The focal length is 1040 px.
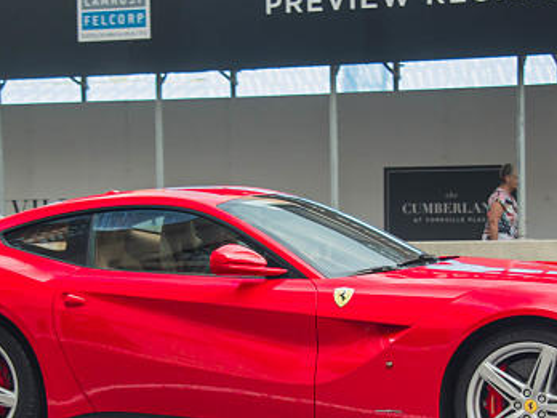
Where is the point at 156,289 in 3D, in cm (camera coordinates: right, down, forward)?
(-59, 39, 507)

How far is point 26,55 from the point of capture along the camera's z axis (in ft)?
53.4

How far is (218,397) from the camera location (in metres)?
4.87

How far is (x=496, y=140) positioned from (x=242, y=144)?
441cm

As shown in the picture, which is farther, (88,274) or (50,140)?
(50,140)

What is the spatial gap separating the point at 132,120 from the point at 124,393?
1399cm

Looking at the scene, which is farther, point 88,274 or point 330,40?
point 330,40

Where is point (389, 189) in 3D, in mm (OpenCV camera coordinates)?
(1881, -325, 17497)

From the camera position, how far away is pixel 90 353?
201 inches

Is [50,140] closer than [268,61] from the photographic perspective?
No

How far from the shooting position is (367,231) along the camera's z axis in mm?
5833

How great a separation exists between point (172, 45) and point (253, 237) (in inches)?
434

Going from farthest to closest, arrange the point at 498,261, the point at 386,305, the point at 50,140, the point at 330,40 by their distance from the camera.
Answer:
the point at 50,140 → the point at 330,40 → the point at 498,261 → the point at 386,305

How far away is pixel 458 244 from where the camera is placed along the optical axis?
12.9m

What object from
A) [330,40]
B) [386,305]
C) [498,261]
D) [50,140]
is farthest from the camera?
[50,140]

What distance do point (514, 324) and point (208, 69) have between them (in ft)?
37.7

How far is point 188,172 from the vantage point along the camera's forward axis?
18.6 m

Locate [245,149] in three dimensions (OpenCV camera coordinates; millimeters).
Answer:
(-570, -1034, 18258)

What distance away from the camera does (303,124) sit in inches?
709

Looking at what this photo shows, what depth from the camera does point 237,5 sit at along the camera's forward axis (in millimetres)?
15300

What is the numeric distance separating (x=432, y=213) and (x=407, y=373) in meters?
12.8

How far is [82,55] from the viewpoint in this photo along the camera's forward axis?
16017 mm

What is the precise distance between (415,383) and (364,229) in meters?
1.44
